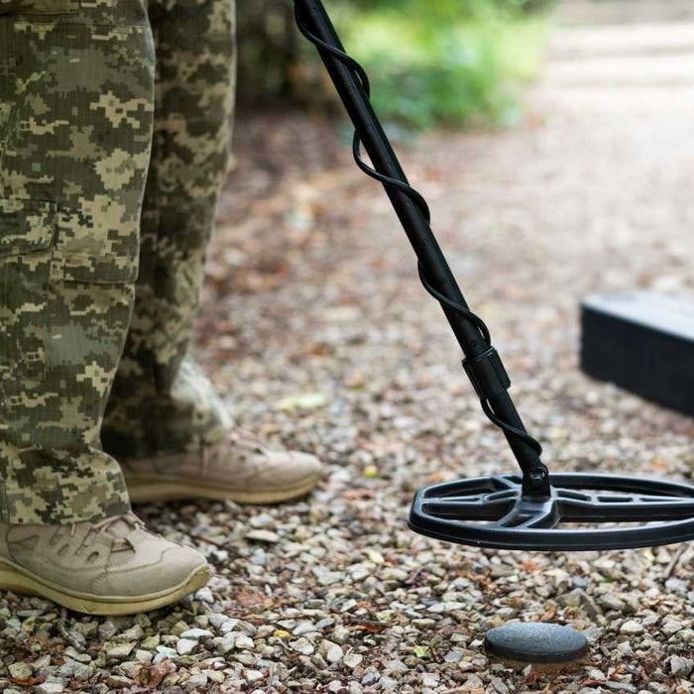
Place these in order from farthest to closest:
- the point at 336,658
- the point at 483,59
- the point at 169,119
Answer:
the point at 483,59 → the point at 169,119 → the point at 336,658

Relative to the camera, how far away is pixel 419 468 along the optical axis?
95.5 inches

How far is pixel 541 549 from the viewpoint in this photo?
1438 mm

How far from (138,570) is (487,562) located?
0.64m

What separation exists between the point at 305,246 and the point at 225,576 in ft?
9.25

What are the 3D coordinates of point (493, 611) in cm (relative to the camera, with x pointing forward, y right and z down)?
(176, 24, 44)

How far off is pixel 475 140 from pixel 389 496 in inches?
195

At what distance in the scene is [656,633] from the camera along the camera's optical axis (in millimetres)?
1669

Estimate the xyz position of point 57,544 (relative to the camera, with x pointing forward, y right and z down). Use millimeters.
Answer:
(1725, -470, 321)

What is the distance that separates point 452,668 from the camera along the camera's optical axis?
1594 millimetres

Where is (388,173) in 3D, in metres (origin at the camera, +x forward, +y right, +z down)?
(1.56, 0.06, -0.25)

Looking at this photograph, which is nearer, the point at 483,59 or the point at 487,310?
the point at 487,310

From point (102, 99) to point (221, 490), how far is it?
0.89 m

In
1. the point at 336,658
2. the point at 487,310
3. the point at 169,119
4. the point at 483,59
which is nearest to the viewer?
the point at 336,658

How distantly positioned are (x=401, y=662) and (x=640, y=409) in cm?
135

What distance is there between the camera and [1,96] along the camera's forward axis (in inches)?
64.3

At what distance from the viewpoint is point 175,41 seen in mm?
1922

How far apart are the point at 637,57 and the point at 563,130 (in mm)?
3613

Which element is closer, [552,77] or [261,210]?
[261,210]

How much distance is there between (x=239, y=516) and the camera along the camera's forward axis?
2.14 meters

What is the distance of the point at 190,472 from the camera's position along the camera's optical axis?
216cm

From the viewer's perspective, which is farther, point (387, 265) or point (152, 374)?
point (387, 265)

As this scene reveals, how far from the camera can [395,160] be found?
1.57 m
